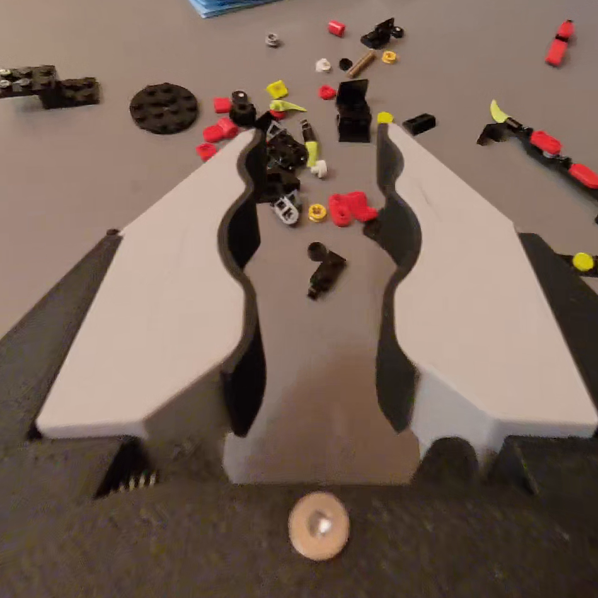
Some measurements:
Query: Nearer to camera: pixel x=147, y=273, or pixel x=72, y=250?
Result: Pixel x=147, y=273
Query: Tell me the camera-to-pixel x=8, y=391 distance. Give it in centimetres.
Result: 7.4 cm
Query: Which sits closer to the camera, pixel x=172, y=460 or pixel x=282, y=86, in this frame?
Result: Pixel x=172, y=460
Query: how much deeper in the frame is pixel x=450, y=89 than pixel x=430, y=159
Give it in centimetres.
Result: 15.0 cm
